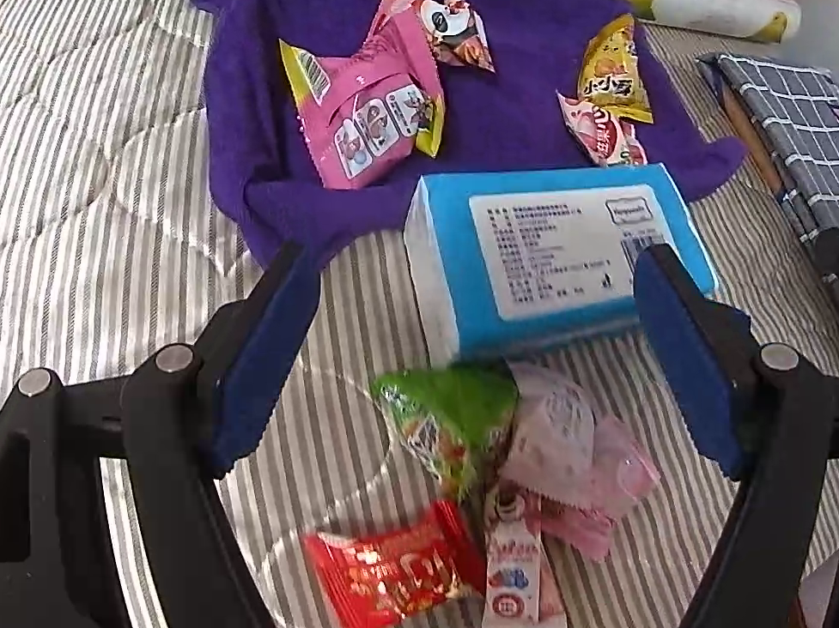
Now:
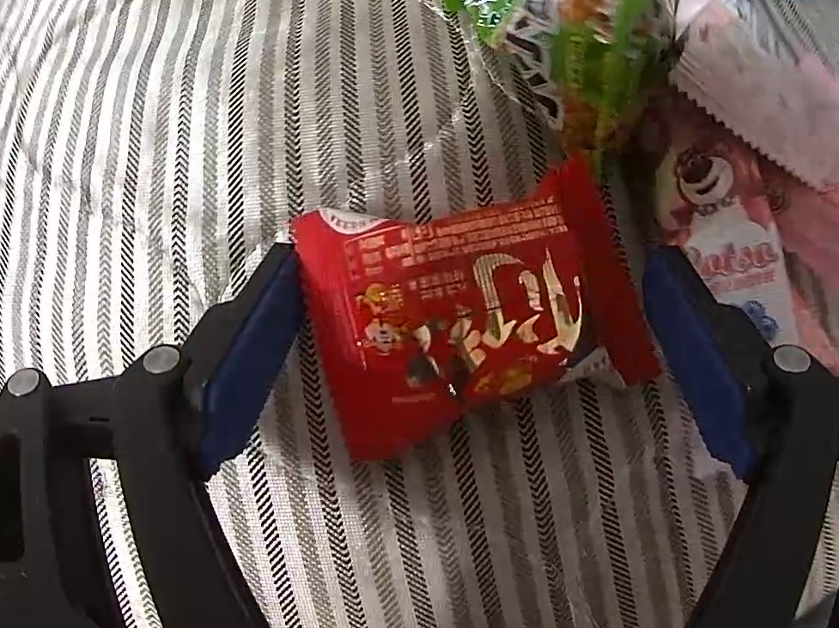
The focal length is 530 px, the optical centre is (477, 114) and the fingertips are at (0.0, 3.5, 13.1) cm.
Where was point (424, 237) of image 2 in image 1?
[374, 548]
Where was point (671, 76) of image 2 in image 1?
[498, 471]
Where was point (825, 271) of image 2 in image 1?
[583, 547]
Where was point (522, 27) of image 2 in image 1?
[418, 445]
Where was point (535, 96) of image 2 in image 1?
[427, 468]
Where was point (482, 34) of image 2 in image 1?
[396, 419]
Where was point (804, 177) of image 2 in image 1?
[572, 506]
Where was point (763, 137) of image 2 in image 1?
[550, 490]
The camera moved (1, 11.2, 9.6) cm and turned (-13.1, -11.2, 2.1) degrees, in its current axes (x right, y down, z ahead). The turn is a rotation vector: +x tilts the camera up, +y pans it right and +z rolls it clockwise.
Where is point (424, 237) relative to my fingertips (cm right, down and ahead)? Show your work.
In image 1: (374, 548)
Lens distortion: too large to triangulate
Estimated depth ~ 10.4 cm
Right of the camera = (x - centre x) * depth / focal length = (424 - 477) * 10.4 / 530 = -1.0 cm
Down from the camera = (y - centre y) * depth / focal length = (237 - 114) * 10.4 / 530 = 2.4 cm
Offset = (right, down, depth) - fingertips = (-1.0, 2.4, 10.4) - (0.0, 3.5, 13.1) = (-1.0, -1.1, -2.7) cm
Between the fingers? maybe
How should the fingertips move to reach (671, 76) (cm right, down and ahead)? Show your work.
In image 1: (498, 471)
Lens distortion: too large to triangulate
Estimated depth ~ 11.2 cm
Right of the camera ~ 4.3 cm
Down from the camera ~ -0.8 cm
Offset = (right, down, depth) - fingertips = (4.3, -0.8, 11.2) - (0.0, 3.5, 13.1) = (4.3, -4.3, -1.9) cm
Between the fingers? no
